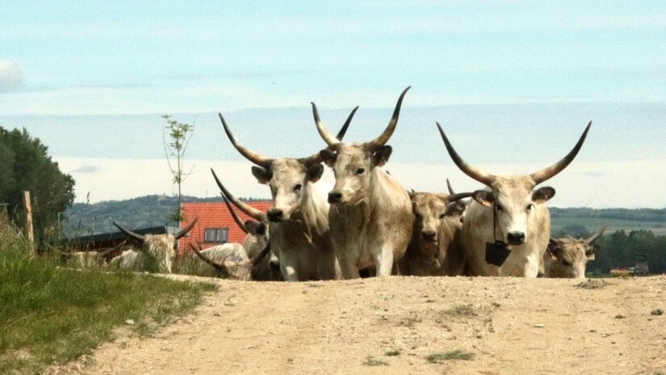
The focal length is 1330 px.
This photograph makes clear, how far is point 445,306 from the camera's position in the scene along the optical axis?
13.1m

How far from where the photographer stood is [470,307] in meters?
13.0

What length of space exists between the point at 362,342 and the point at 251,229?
8724 millimetres

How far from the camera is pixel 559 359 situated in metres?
11.0

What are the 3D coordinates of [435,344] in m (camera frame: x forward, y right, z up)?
(11.59, 0.89, -1.37)

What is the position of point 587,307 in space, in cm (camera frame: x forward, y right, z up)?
(1320, 252, -119)

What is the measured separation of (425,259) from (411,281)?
3438 mm

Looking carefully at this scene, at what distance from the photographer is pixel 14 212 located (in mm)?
16641

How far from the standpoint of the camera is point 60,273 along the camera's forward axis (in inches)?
544

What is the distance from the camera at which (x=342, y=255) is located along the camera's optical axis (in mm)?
17391

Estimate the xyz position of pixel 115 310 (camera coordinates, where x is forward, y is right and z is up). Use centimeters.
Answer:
(1295, -211, -120)

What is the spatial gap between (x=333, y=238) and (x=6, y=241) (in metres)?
4.49

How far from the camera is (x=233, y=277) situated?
1912 centimetres

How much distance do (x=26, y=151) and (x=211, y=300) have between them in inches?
2657

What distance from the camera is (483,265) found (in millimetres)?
17953

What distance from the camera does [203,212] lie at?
2253 inches

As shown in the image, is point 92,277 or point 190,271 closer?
point 92,277

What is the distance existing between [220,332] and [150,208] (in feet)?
114

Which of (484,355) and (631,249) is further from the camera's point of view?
(631,249)

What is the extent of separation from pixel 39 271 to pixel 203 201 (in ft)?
193

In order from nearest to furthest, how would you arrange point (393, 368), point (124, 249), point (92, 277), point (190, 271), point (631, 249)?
point (393, 368), point (92, 277), point (190, 271), point (124, 249), point (631, 249)

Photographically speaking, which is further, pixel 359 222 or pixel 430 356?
pixel 359 222

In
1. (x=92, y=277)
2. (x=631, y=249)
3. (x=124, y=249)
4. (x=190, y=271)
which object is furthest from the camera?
(x=631, y=249)
